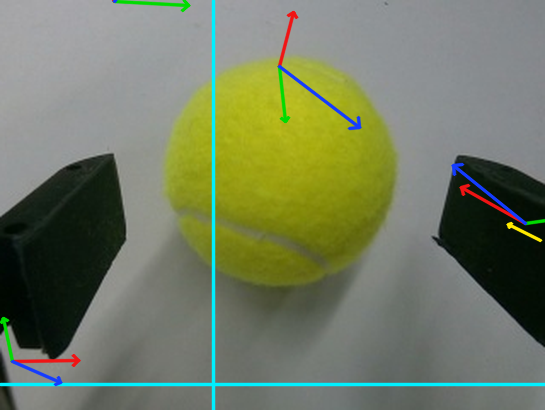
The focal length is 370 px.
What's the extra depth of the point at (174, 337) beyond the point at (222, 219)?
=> 3.3 cm
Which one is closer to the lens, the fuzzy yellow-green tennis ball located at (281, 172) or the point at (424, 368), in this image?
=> the fuzzy yellow-green tennis ball located at (281, 172)
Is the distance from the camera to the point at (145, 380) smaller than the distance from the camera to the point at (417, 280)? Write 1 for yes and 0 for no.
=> 1
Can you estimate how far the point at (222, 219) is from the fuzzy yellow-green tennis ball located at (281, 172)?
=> 1.9 cm
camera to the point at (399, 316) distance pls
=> 13.4 cm
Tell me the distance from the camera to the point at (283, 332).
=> 12.6 cm
